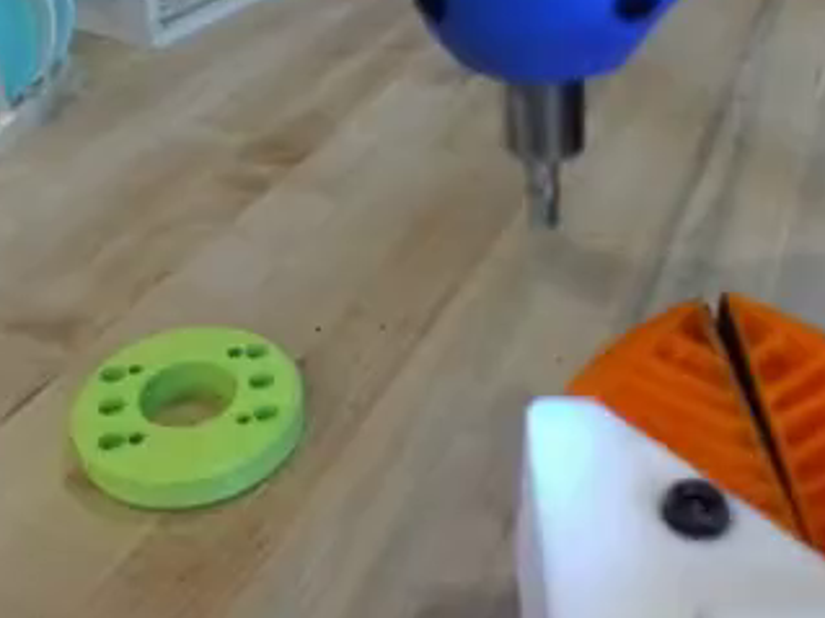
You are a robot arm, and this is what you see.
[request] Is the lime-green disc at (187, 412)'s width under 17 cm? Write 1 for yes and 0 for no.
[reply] 1
